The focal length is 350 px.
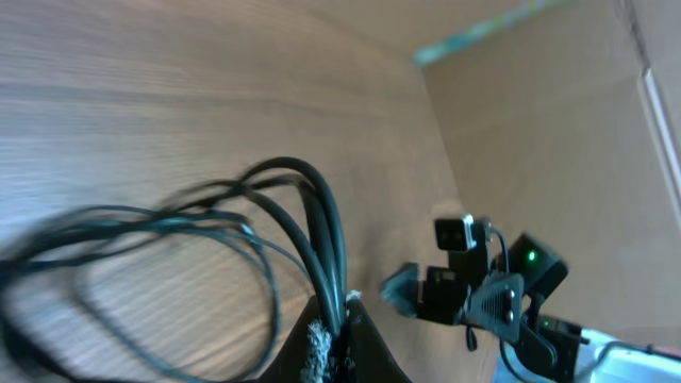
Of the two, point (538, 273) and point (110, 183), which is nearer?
point (110, 183)

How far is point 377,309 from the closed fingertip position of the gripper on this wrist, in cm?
41.3

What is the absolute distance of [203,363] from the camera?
268mm

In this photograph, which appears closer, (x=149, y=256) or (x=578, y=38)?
(x=149, y=256)

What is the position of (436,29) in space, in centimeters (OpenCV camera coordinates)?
(21.8, -37.4, 78.8)

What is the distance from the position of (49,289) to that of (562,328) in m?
0.49

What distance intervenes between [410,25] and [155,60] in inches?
22.61

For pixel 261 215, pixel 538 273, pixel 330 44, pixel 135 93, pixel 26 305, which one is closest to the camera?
pixel 26 305

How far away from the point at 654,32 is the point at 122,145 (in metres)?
0.96

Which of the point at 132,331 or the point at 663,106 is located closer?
the point at 132,331

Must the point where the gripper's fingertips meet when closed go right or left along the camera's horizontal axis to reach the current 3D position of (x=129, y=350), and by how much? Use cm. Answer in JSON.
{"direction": "left", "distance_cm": 14.2}

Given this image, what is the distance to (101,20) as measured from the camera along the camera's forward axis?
26.8 cm

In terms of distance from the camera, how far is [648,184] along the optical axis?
735 mm

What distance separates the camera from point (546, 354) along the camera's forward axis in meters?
0.39

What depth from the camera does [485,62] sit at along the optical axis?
0.87m

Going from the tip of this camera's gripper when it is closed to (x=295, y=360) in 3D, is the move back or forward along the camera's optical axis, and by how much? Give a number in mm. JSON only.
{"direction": "back", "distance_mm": 35}

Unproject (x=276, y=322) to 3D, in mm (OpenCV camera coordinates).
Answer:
(-64, 127, 335)

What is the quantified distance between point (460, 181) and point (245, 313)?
0.76 m

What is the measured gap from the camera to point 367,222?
51.9cm

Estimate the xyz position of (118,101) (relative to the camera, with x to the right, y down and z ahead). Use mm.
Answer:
(-172, -70, 264)

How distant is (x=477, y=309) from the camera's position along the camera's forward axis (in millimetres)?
326

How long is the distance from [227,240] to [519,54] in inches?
32.71

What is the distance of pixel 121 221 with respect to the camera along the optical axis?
245mm

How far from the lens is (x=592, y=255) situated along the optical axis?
80.5 cm

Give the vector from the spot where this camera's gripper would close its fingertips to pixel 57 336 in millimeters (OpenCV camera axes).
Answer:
(-166, 52, 107)

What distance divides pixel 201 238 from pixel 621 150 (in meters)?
0.87

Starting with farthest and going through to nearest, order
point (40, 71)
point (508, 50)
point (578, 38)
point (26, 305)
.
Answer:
point (508, 50) > point (578, 38) > point (40, 71) > point (26, 305)
